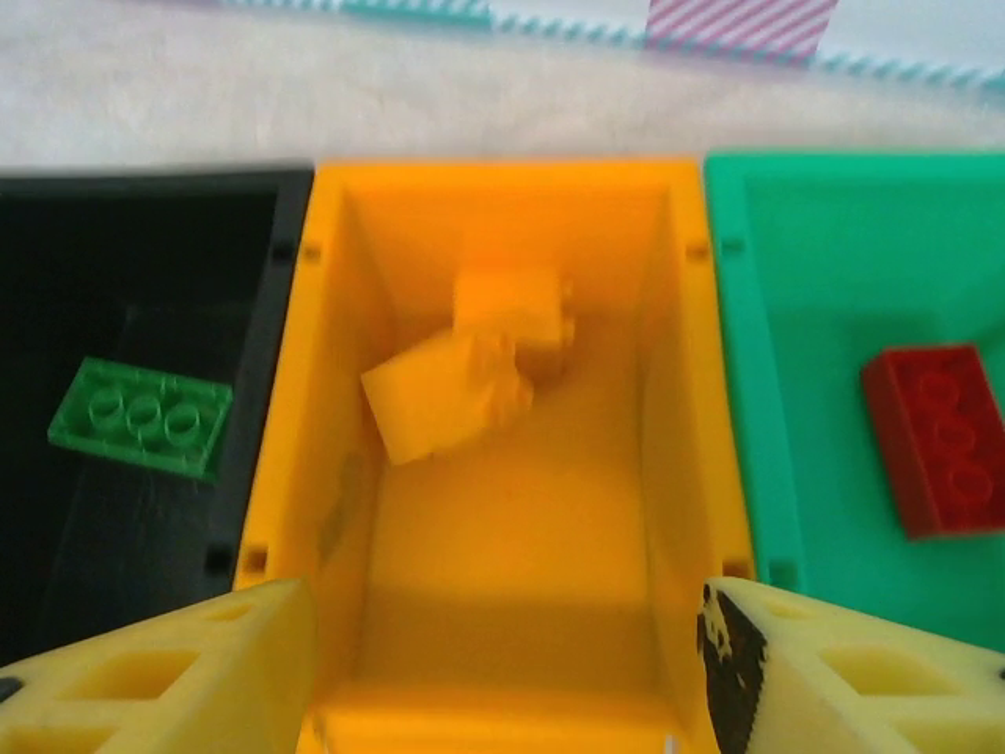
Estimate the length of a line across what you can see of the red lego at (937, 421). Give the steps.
Real size ≈ 6.3 cm
Edge pixels: (919, 347), (964, 532)
Apparent size = √((964 − 919)² + (532 − 347)²) = 190 px
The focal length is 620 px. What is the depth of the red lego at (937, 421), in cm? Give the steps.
Distance from the camera = focal length × real size / apparent size = 620 × 6.3 / 190 = 20.6 cm
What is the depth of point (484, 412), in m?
0.208
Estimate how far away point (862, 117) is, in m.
0.289
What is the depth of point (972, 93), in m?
0.291
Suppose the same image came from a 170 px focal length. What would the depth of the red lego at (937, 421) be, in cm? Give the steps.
Distance from the camera = focal length × real size / apparent size = 170 × 6.3 / 190 = 5.6 cm
